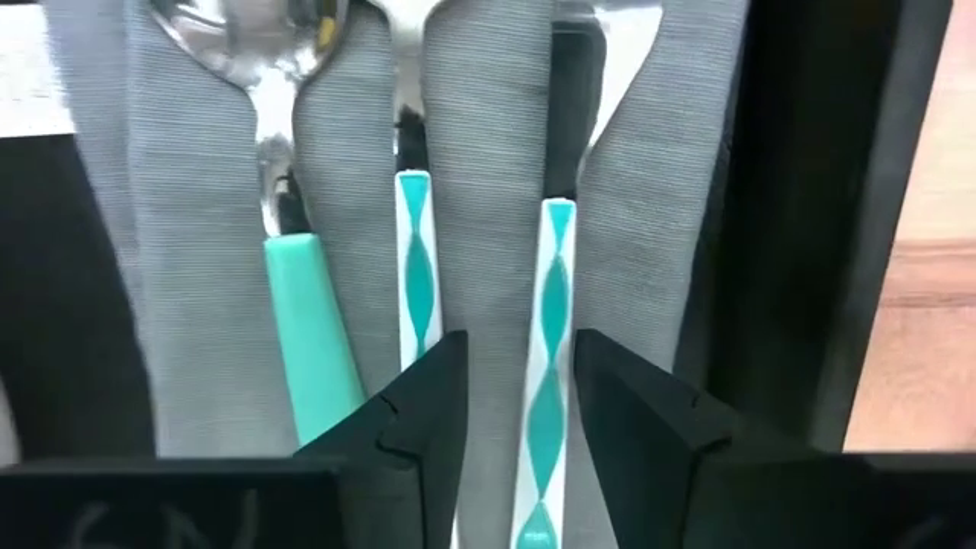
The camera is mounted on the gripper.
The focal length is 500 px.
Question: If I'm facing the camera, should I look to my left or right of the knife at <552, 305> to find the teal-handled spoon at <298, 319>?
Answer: Right

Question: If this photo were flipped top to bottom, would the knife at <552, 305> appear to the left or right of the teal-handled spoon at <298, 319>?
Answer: Right

